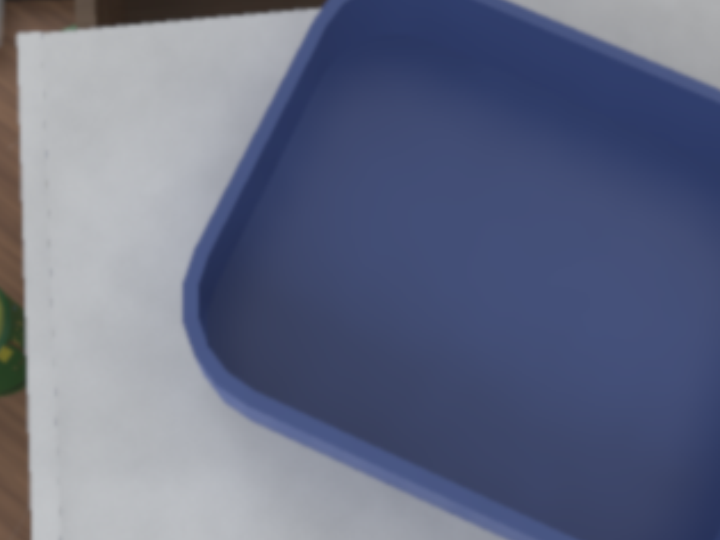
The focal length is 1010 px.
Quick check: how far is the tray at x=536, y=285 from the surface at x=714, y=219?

Roughly 7.2 centimeters in a straight line.

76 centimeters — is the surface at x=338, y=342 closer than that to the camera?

yes

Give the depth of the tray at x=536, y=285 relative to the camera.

Its depth is about 35.9 centimeters.

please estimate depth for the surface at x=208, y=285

I'd estimate 33.2 centimeters.

